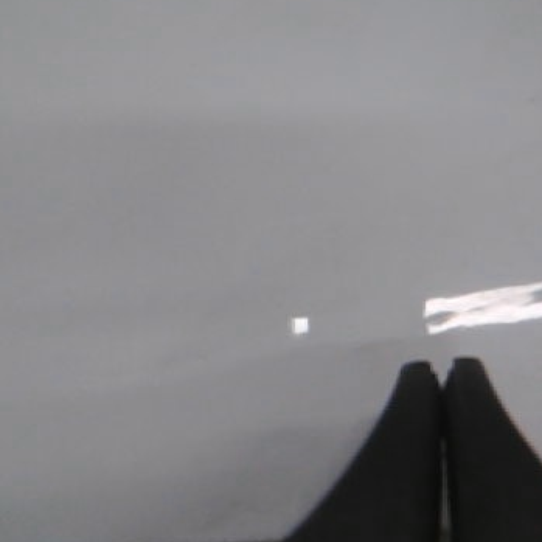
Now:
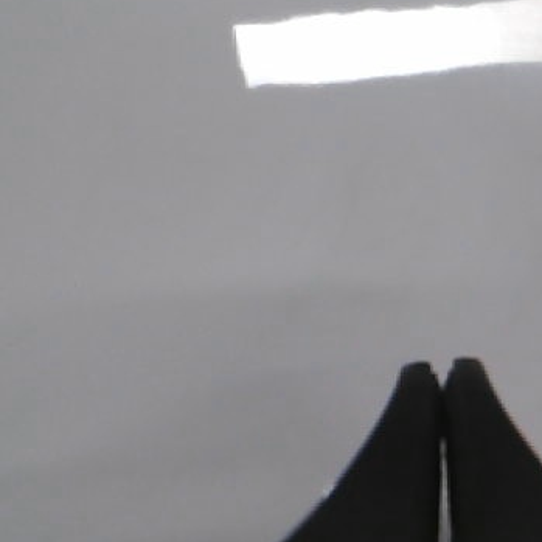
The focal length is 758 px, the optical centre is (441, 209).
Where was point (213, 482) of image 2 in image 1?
[144, 226]
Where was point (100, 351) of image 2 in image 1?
[4, 77]
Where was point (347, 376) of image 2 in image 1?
[295, 119]
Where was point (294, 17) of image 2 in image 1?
out of view
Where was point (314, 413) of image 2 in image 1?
[258, 158]
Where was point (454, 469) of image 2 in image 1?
on the gripper
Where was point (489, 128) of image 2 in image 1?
out of view
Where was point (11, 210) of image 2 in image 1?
out of view
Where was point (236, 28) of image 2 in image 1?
out of view
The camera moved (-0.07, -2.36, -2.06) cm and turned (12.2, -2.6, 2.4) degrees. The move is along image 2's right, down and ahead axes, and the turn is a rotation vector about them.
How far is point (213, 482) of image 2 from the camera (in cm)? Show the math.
Same point in image 1: (144, 226)
Lens distortion: small
Without the rotation = (144, 226) rotated by (-12.2, 2.6, -2.4) degrees = (179, 401)
Shift in y = 401 − 482 = -81 px
Pixels from centre = 401 − 209 = 192 px
Depth = (focal length × move down − pixels from centre × move ahead) ÷ shift = (758 × (-2.36) − 192 × (-2.06)) ÷ (-81) = (-1788.88 − (-395.52)) ÷ (-81) = -1393.36 ÷ (-81) = 17.2 cm
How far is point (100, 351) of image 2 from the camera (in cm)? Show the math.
Same point in image 1: (4, 77)
Lens distortion: too large to triangulate
Estimated depth ≈ 18.4 cm
